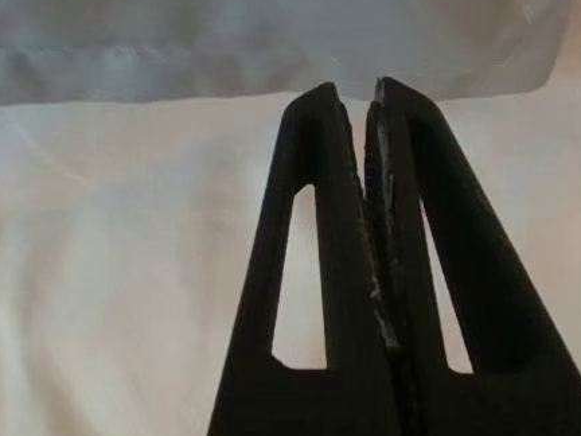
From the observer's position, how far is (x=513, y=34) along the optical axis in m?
0.188

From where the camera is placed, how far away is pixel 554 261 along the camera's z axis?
8.70 inches

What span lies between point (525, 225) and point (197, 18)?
10.2 cm

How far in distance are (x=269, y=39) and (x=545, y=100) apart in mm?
82

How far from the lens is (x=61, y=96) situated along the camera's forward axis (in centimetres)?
18.5

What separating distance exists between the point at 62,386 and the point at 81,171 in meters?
0.052

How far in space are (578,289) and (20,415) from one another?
0.464 ft

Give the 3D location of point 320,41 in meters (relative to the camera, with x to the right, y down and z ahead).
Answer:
(0.006, -0.036, 0.177)

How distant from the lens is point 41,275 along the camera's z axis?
21.4cm

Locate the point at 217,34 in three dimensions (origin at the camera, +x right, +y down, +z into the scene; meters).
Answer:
(-0.015, -0.037, 0.173)

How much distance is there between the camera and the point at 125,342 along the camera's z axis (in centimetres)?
21.6

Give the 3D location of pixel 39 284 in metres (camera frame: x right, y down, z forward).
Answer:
(-0.061, 0.016, 0.214)

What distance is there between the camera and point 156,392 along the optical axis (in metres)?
0.217

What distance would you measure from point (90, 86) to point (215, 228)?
0.051 meters

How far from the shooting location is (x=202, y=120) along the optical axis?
8.44 inches

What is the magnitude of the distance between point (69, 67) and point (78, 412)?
0.285 feet

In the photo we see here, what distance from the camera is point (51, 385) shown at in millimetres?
215

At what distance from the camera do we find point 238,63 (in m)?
0.180
